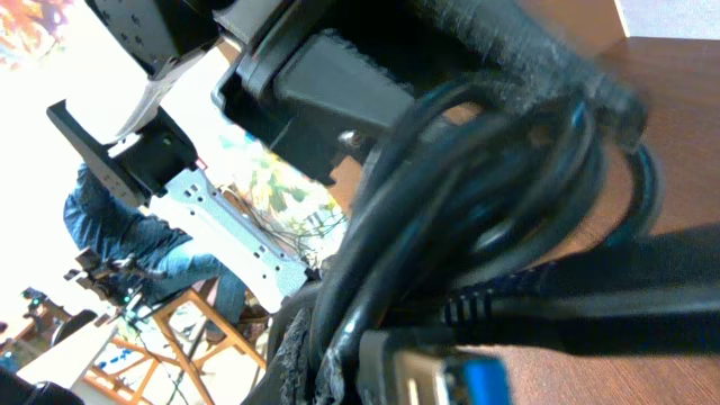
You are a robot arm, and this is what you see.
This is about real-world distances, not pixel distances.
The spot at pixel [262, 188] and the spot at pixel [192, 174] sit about two hundred thirty-seven centimetres from each other.
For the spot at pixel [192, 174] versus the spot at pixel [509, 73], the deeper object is the spot at pixel [192, 174].
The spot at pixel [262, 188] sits two hundred seventy-four centimetres from the camera.
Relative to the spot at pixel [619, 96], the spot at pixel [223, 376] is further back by two hundred nineteen centimetres.
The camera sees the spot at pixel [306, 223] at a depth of two hundred eighty-five centimetres.
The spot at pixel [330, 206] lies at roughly two hundred eighty centimetres from the camera.
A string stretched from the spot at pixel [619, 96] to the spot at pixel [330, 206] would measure two hundred seventy-four centimetres.
